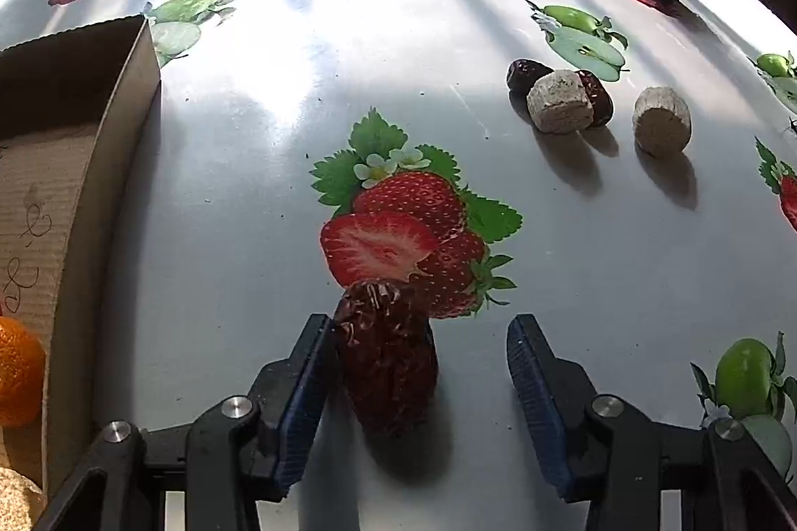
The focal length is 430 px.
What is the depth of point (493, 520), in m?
0.101
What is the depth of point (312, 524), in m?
0.094
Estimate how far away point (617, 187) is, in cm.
18.2
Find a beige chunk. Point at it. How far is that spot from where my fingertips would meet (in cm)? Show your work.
Where the fingertips would meet: at (421, 323), depth ≈ 13.1 cm
Beige chunk: at (561, 106), depth ≈ 17.3 cm
Forward = object depth - fingertip depth = 17.3 - 13.1 = 4.2 cm
Right of the fingertips ≈ 6.0 cm
Down from the fingertips ≈ -8.0 cm
Straight-line distance = √(forward² + right² + down²) = √(4.2² + 6.0² + (-8.0)²) = 10.8 cm
